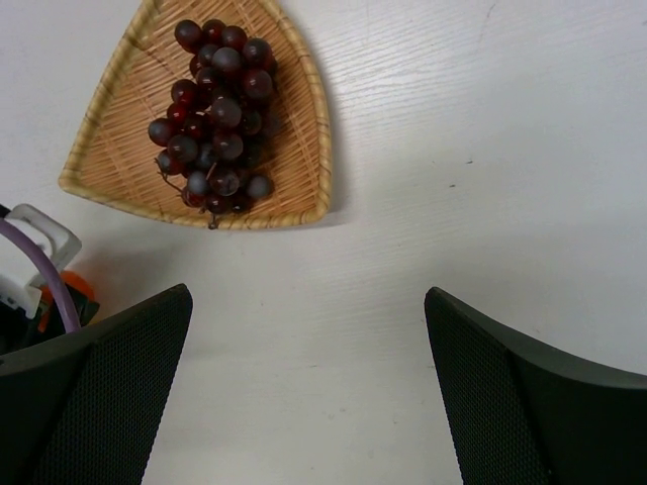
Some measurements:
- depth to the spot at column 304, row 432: 40.3 cm
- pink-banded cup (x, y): pink-banded cup not visible
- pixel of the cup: cup not found
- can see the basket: yes
